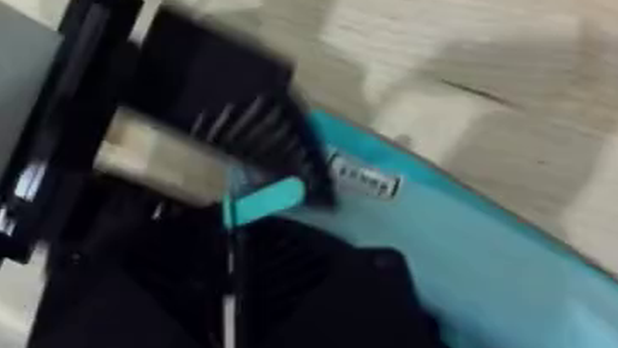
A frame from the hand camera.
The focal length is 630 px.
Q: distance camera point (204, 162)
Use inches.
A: Point (204, 162) sits about 13.7 in away.
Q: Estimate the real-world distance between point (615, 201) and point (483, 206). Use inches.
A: Estimated: 2.5 in.
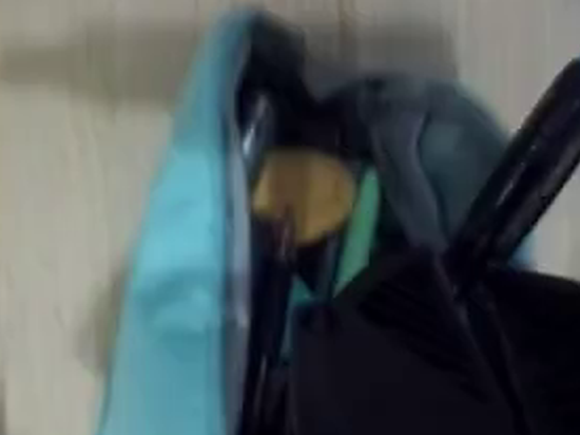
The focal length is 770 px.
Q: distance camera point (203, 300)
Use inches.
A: Point (203, 300) sits about 7.9 in away.
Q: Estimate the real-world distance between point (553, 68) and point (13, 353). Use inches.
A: Estimated: 9.1 in.
